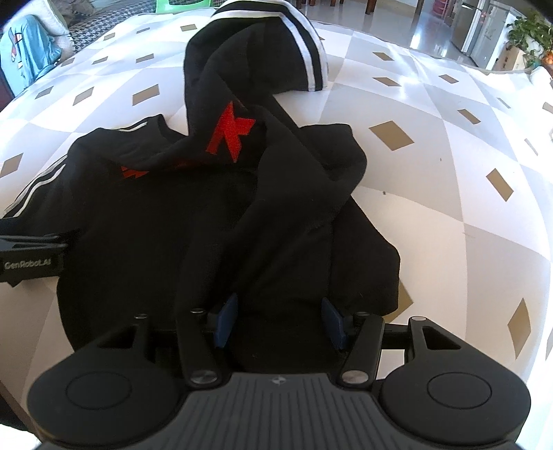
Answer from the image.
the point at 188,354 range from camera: 0.066 metres
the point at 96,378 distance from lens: 0.047 metres
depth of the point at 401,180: 0.224 metres
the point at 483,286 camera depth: 0.173 metres
